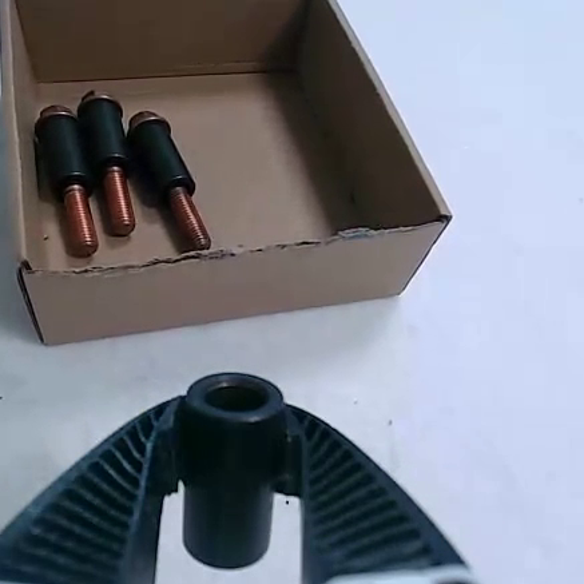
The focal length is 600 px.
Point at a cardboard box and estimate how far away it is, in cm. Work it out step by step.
Location: (221, 286)
Endpoints: (6, 174), (411, 139)
Apparent span = sqrt((411 - 6)^2 + (174 - 139)^2) = 407 px
Physical span ≈ 15.0 cm
Depth = focal length * physical span / apparent span = 600 * 15.0 / 407 = 22.1 cm
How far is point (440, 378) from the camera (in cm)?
24.1
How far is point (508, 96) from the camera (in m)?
0.35
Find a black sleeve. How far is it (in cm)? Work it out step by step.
Location: (234, 483)
Endpoints: (237, 373), (237, 567)
Apparent span = 567 - 373 = 194 px
Physical span ≈ 4.2 cm
Depth = focal length * physical span / apparent span = 600 * 4.2 / 194 = 13.0 cm
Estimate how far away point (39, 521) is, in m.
0.09
